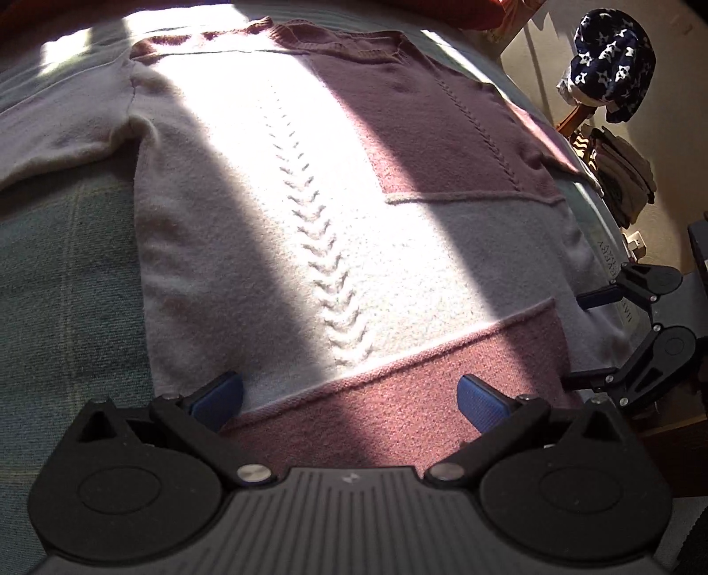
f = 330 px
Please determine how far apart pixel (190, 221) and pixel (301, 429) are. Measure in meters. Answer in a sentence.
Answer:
The real-world distance between pixel (190, 221) and pixel (301, 429) is approximately 0.119m.
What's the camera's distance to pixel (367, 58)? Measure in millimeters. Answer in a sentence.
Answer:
The camera is separated from pixel (367, 58) by 289mm.
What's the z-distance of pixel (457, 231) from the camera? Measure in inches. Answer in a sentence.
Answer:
Relative to the camera, pixel (457, 231) sits at a depth of 8.8in.
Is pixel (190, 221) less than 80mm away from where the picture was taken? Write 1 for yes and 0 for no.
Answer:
0
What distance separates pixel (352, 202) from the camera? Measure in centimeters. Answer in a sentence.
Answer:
The range from the camera to pixel (352, 202) is 19.8cm.
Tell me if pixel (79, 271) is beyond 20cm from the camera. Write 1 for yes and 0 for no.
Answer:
0
